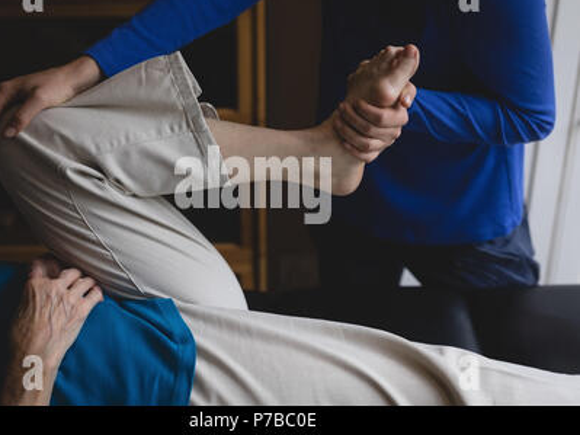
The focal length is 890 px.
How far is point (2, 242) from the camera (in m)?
1.859
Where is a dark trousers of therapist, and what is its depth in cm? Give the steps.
Pixel: (423, 262)
Edges: (319, 256), (537, 265)
Apparent span = √((537 - 319)² + (265 - 256)²) = 218 px
Real span ≈ 34.0 cm
Depth = focal length × real span / apparent span = 890 × 34.0 / 218 = 138.8 cm
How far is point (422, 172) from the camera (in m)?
1.286
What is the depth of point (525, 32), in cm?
105.4
